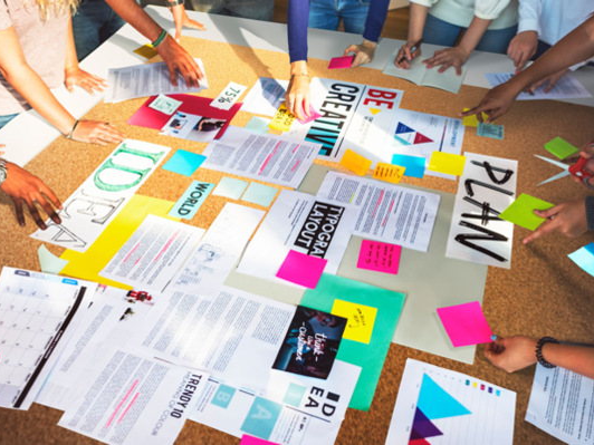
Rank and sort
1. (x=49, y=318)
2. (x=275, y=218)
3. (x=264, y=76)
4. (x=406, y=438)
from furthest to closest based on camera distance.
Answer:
(x=264, y=76) → (x=275, y=218) → (x=49, y=318) → (x=406, y=438)

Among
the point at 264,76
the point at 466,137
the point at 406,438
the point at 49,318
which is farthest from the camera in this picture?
the point at 264,76

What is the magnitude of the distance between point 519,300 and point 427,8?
3.38ft

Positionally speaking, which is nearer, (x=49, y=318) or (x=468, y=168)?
(x=49, y=318)

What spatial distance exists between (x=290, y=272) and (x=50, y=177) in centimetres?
66

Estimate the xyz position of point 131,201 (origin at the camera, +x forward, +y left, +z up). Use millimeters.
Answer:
(1007, 387, 49)

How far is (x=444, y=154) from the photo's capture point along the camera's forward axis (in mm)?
1113

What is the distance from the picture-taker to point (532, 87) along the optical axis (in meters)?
1.29

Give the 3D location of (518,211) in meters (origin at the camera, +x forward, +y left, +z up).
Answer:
(0.98, -0.49, 0.02)

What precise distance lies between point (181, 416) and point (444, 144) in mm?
887

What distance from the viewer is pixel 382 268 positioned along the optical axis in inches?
34.5

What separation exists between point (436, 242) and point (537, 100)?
66 cm

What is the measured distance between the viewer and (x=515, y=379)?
2.40ft

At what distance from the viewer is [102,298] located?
0.82m

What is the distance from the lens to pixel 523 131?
46.4 inches

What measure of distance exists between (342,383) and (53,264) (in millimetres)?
620

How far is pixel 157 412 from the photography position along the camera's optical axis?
0.68 meters

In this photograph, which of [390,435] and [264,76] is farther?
[264,76]

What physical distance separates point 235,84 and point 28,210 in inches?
26.9

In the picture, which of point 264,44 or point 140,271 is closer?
point 140,271

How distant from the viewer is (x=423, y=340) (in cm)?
77

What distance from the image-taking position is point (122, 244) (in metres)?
0.91

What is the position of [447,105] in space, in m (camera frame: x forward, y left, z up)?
(1.25, -0.43, 0.33)
